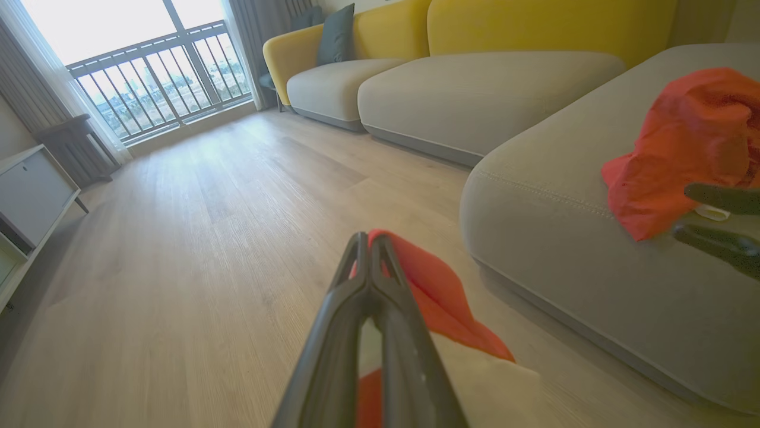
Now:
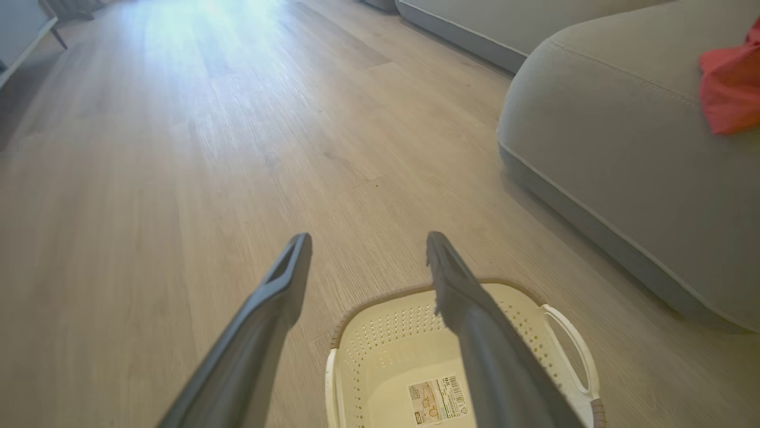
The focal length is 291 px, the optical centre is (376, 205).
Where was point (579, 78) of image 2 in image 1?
[507, 199]
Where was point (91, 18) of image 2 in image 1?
[110, 179]
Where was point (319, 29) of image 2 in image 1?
[304, 158]
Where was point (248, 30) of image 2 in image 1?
[244, 170]
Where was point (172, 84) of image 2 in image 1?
[179, 234]
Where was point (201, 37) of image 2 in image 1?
[204, 184]
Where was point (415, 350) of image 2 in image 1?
out of view
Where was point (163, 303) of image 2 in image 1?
out of view
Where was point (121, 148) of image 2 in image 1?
[133, 308]
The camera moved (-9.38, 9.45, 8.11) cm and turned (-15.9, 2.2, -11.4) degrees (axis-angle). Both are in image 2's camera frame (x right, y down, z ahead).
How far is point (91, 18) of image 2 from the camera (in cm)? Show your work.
Match in image 1: (110, 179)
Lens distortion: too large to triangulate
Estimated depth ≈ 213.6 cm
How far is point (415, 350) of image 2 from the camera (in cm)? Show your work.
Match in image 1: out of view, so can't triangulate
Estimated depth ≈ 50.1 cm
